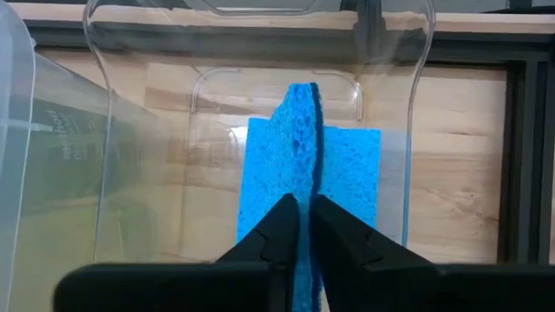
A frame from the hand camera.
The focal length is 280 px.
1. From the wrist camera view, how far is the sponge at 309,159 from the fingertips, in cm? Answer in JSON.
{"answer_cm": 1.9}
